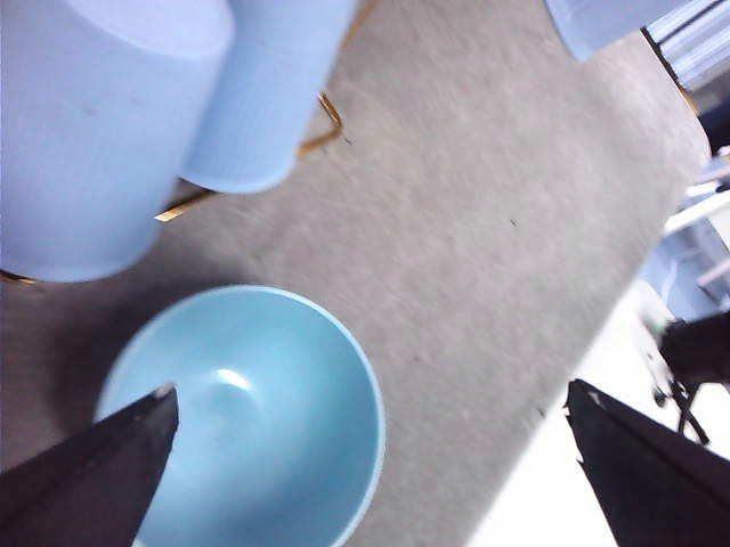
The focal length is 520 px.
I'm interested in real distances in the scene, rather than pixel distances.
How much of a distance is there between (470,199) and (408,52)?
143 mm

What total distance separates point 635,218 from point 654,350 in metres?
0.155

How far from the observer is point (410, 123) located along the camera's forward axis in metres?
0.422

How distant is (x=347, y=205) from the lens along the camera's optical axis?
1.167 feet

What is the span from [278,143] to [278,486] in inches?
6.44

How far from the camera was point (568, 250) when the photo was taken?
47.9cm

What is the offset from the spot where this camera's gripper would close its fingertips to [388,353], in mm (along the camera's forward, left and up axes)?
(208, -8, -22)

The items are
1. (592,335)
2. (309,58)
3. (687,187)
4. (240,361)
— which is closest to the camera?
(309,58)

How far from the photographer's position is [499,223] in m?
0.438

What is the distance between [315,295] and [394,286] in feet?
0.202

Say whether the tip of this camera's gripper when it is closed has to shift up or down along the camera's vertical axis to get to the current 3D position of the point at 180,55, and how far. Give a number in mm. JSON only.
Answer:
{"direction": "up", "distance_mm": 92}

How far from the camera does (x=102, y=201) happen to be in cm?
18.0

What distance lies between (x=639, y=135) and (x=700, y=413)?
34.2cm

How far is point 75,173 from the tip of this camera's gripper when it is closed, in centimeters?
12.3

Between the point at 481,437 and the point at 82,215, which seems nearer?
the point at 82,215

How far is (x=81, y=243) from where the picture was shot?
7.55 inches

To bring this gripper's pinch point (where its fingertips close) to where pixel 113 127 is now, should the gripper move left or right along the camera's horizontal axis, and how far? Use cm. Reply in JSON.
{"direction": "left", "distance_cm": 7.9}

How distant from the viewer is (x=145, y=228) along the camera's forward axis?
0.212m

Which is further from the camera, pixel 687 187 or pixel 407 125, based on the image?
pixel 687 187

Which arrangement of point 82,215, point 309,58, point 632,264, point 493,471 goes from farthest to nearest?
point 632,264
point 493,471
point 309,58
point 82,215

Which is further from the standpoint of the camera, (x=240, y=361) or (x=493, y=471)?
(x=493, y=471)

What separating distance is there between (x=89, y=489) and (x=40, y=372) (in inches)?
6.67

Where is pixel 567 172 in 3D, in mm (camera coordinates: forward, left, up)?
(527, -196, 103)

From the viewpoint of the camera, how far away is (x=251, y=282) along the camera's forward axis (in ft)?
0.976

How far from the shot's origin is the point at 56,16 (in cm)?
13.4

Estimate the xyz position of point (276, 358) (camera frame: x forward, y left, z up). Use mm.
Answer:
(260, 49, -43)

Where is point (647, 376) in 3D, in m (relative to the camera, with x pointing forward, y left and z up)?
(0.474, -0.249, -0.094)
